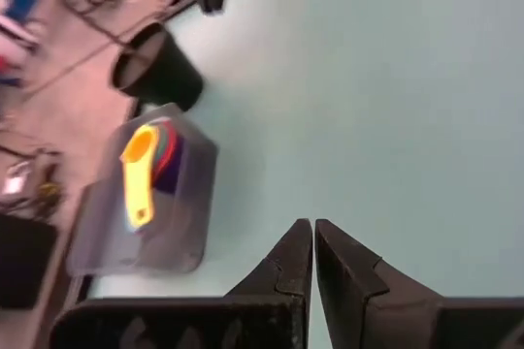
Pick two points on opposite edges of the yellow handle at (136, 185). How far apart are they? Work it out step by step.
True span ≈ 12.6 cm
Opposite edges: (134, 226), (141, 126)
Span in the image = √((141 - 134)² + (226 - 126)²) = 100 px
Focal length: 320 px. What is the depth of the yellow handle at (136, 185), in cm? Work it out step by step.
Depth = focal length · true span / span in the image = 320 · 12.6 / 100 = 40.3 cm
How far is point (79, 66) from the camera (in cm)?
366.6
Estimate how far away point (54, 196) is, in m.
2.572
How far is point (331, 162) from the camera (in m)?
0.319
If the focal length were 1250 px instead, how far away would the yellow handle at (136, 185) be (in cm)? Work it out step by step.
Depth = focal length · true span / span in the image = 1250 · 12.6 / 100 = 157.5 cm
